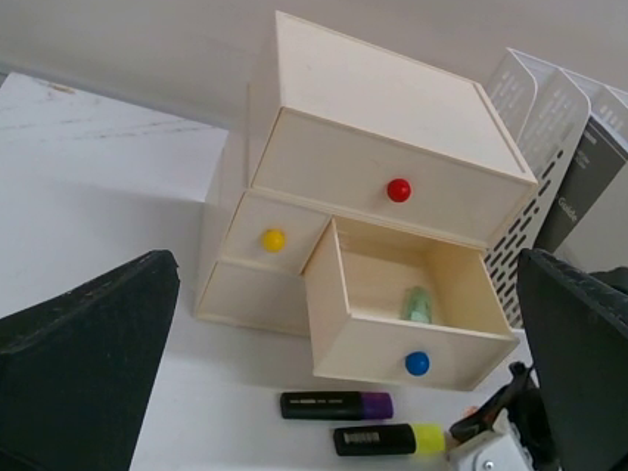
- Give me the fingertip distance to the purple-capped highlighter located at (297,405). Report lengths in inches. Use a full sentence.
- The straight-line distance between the gripper tips and the purple-capped highlighter located at (297,405) is 15 in.
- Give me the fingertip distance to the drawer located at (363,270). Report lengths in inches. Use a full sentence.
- The straight-line distance between the gripper tips and the drawer located at (363,270) is 15 in.
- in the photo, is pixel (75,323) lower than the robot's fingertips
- Yes.
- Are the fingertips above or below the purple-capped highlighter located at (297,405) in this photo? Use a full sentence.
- In the photo, the fingertips are above the purple-capped highlighter located at (297,405).
